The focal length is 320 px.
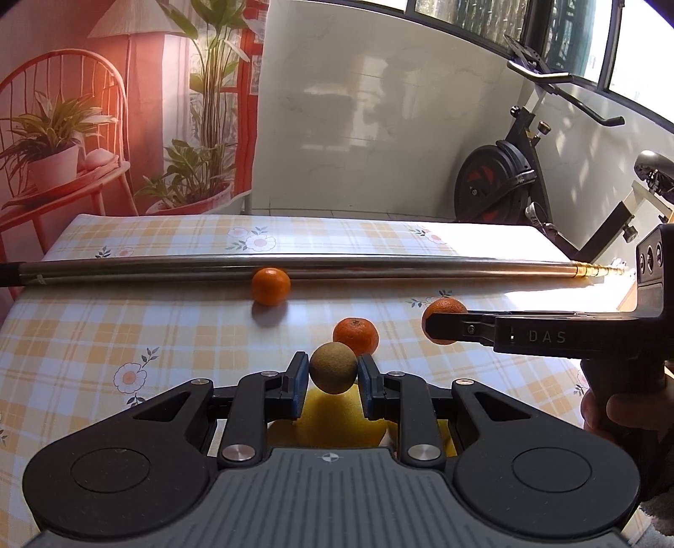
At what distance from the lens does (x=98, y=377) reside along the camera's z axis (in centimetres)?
20.6

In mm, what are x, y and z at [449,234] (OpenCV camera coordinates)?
(194, -83, 488)

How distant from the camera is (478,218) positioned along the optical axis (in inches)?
49.39

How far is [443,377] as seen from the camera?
0.268m

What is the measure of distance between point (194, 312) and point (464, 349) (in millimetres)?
271

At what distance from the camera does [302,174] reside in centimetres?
135.6

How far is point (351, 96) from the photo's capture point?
1161mm

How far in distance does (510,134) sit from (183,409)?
139.5 centimetres

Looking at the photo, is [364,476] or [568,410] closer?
[364,476]

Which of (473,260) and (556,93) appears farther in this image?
(556,93)

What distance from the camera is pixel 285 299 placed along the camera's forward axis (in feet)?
1.039

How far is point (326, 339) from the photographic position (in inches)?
11.20

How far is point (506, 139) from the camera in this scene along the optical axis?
41.86 inches

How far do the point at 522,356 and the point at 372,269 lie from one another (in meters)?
0.199

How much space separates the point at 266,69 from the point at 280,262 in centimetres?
108.8

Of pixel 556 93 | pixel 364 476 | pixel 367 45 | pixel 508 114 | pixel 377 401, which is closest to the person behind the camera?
pixel 364 476

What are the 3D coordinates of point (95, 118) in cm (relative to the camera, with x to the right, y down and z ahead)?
(-56.0, -39.5, 51.1)

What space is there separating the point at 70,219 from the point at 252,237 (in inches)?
22.95

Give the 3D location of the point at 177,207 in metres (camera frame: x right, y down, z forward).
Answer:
(-0.483, -0.243, 0.886)

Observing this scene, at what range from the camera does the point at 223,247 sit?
0.371 m

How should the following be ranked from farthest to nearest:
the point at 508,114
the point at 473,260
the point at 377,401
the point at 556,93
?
the point at 508,114, the point at 556,93, the point at 473,260, the point at 377,401

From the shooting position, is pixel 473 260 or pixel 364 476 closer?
pixel 364 476

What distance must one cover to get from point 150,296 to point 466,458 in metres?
0.317
